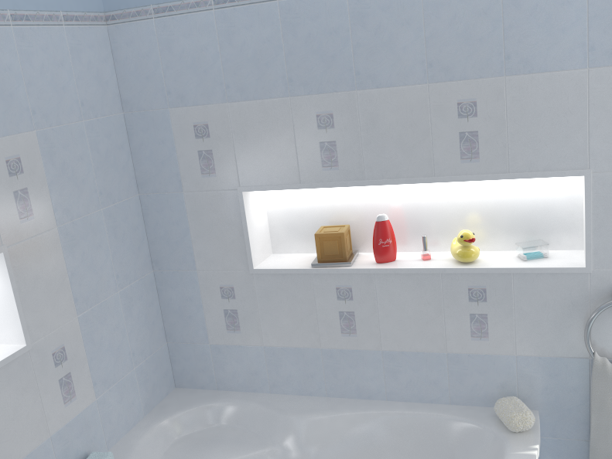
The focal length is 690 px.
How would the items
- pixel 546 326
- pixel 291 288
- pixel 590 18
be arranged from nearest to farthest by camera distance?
1. pixel 590 18
2. pixel 546 326
3. pixel 291 288

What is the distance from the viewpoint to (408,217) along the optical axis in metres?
2.68

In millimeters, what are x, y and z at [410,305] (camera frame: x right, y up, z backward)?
(393, -287, -2567)

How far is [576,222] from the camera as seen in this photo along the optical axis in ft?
8.09

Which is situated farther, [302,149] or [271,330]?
[271,330]

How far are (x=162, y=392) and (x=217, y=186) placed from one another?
3.11 feet

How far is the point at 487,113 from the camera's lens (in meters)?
2.29

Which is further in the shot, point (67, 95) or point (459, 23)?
point (67, 95)

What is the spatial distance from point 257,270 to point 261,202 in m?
0.29

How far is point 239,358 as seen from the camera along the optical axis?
9.52ft

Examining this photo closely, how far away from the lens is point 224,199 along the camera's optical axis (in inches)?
107

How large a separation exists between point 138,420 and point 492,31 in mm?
2000

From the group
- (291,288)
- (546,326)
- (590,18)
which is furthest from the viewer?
(291,288)

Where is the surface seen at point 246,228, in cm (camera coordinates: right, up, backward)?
(-23, 0, -271)

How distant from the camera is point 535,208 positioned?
250 centimetres

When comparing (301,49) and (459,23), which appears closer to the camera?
(459,23)

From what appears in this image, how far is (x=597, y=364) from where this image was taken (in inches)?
91.3

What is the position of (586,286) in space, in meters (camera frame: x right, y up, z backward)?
(0.96, -0.20, -2.33)

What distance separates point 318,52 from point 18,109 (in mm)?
1015

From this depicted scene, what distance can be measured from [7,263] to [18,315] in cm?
17

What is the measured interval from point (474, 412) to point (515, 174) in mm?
912

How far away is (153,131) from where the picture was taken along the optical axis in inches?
108

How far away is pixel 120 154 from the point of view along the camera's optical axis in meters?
2.74
